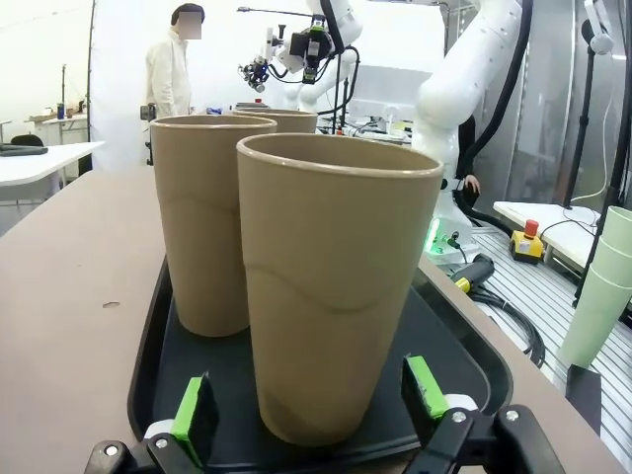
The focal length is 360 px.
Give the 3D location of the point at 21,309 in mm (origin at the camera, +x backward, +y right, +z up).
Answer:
(-225, -240, -54)

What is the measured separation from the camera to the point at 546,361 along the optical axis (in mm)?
457

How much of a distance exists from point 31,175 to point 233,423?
1.018 metres

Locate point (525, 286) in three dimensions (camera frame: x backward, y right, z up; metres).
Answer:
(-0.677, 0.466, -0.092)

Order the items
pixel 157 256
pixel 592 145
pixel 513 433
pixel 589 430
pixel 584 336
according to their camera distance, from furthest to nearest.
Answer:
1. pixel 592 145
2. pixel 584 336
3. pixel 157 256
4. pixel 589 430
5. pixel 513 433

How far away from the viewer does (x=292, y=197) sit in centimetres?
11.2

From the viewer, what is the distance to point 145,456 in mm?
76

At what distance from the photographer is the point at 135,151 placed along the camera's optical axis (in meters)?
2.649

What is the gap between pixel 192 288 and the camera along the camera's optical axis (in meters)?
0.228

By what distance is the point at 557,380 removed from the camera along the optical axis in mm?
412

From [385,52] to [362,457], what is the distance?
295.2cm

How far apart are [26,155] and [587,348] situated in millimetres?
1700

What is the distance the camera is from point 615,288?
363mm

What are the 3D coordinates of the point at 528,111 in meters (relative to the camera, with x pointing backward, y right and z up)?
(-2.307, 1.707, 1.041)

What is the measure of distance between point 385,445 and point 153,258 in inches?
11.06

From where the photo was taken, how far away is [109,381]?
0.606 feet

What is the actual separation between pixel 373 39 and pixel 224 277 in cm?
292.0

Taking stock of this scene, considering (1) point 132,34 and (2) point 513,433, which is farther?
(1) point 132,34

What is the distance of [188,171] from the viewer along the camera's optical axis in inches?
7.50

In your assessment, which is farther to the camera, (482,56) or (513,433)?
(482,56)

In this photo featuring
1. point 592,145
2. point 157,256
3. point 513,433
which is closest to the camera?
point 513,433

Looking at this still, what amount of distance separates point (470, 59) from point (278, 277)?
671mm

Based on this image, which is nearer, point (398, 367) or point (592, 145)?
point (398, 367)
